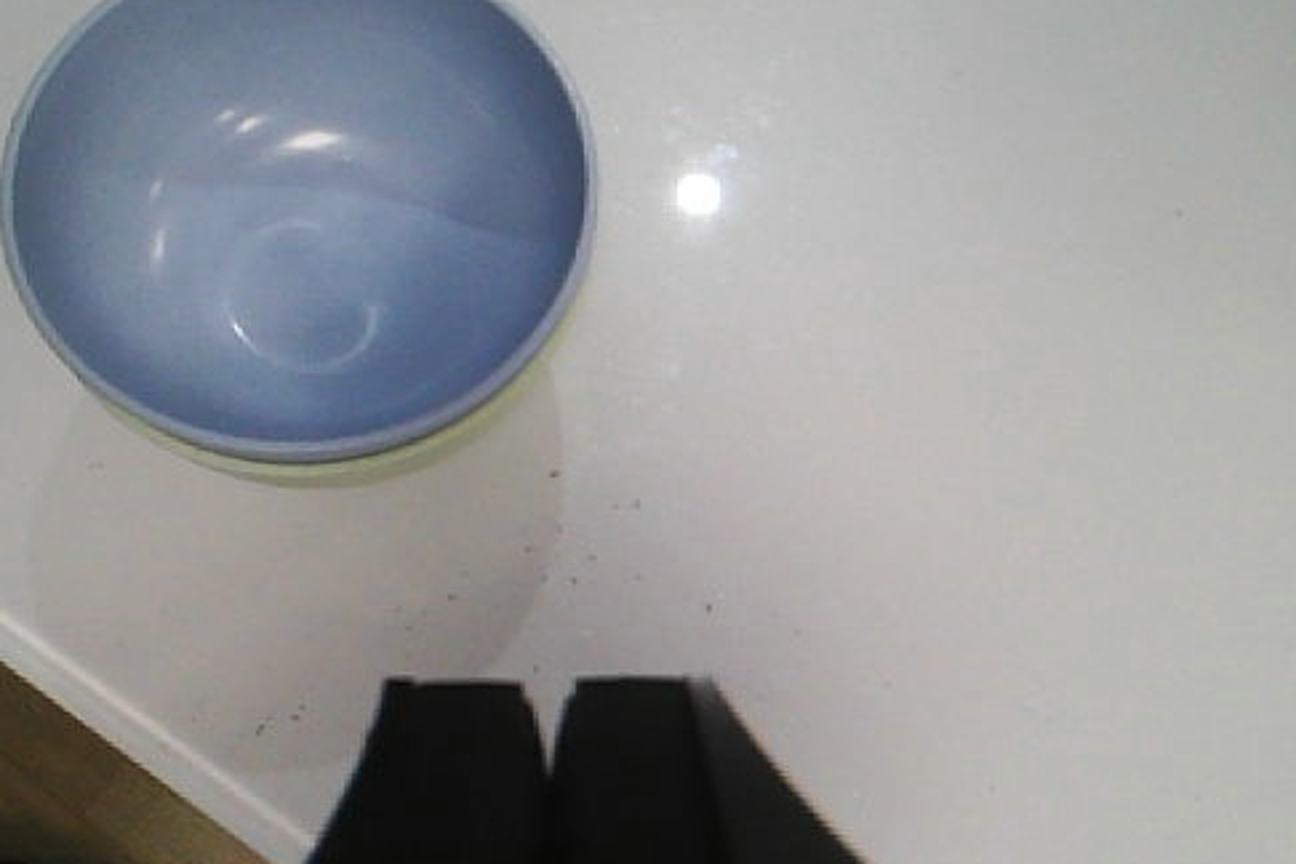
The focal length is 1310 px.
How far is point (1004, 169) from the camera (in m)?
0.384
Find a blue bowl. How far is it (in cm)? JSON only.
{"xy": [300, 174], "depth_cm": 36.0}
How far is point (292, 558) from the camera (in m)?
0.343
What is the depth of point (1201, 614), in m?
0.333
